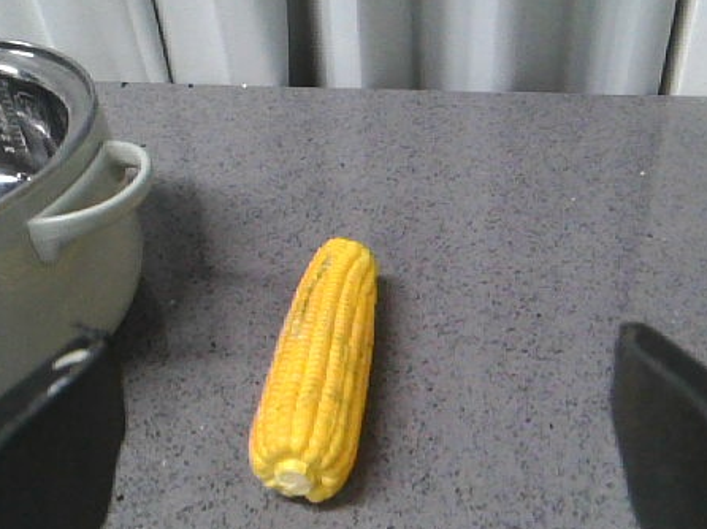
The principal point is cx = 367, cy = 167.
Provide the 3D position vector of the corn in the camera's frame, axes x forward, y right, z down, in cm. Answer: (34.5, -2.7, 11.6)
